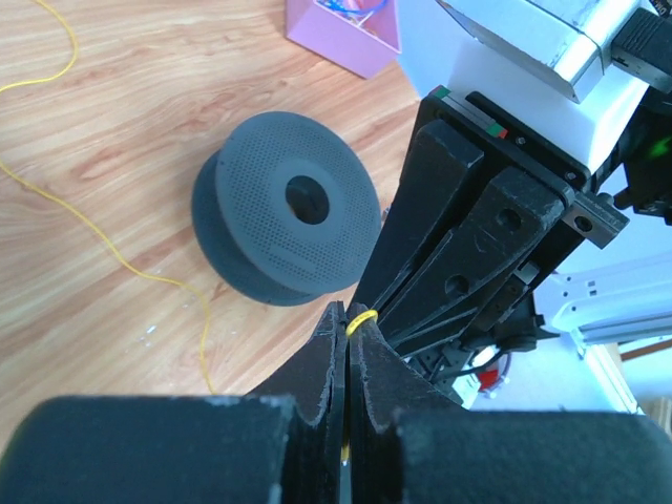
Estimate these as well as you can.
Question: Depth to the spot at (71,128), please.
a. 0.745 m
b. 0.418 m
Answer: b

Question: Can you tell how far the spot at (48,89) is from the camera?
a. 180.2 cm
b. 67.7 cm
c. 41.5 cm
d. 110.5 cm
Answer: c

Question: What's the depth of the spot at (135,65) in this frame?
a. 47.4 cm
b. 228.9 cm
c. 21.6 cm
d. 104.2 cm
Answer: a

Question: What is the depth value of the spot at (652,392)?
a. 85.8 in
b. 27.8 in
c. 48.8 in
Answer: a

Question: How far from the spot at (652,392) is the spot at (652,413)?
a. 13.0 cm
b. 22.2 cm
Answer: b

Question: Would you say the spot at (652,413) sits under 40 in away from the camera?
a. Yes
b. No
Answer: b

